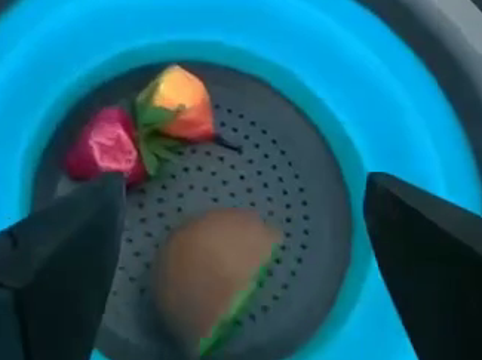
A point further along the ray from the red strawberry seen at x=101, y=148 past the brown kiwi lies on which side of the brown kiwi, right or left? right
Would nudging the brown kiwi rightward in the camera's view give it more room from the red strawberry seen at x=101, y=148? yes
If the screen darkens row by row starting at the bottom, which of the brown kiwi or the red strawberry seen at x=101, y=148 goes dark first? the brown kiwi
